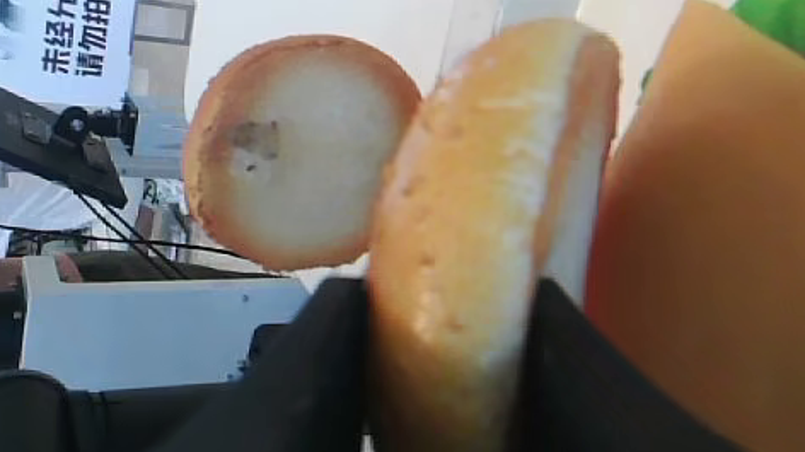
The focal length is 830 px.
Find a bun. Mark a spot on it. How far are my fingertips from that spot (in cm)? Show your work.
Where the fingertips would meet: pixel (436, 331), depth ≈ 12.2 cm
Bun: pixel (301, 123), depth ≈ 30.7 cm
Ahead = object depth − fingertip depth = 30.7 − 12.2 = 18.5 cm
Right of the fingertips ≈ -5.1 cm
Down from the fingertips ≈ -3.9 cm
Straight-line distance = √(ahead² + right² + down²) = √(18.5² + (-5.1)² + (-3.9)²) = 19.6 cm
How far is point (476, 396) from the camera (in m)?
0.100
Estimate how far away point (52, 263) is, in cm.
90.8
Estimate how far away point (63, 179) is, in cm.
103.1
